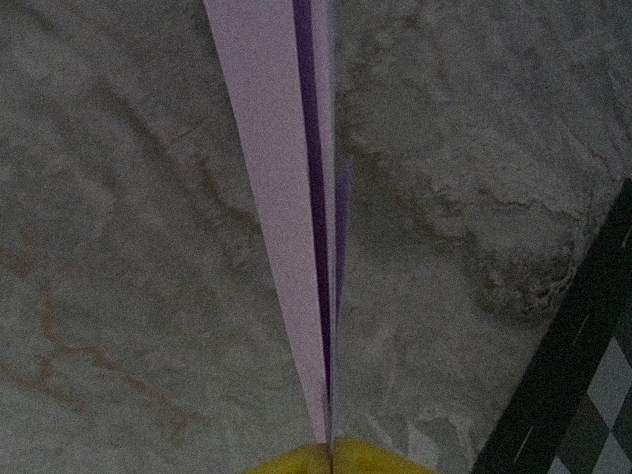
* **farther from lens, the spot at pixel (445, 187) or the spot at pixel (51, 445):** the spot at pixel (445, 187)
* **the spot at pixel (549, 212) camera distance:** 32.5 centimetres
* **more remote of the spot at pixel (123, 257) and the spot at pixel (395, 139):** the spot at pixel (395, 139)
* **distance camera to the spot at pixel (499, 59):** 29.7 centimetres
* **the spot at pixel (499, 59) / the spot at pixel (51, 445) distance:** 28.3 centimetres
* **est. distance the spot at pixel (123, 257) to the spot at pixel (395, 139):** 13.6 centimetres
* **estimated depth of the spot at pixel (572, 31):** 33.9 centimetres
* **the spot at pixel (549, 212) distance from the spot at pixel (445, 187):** 9.5 centimetres
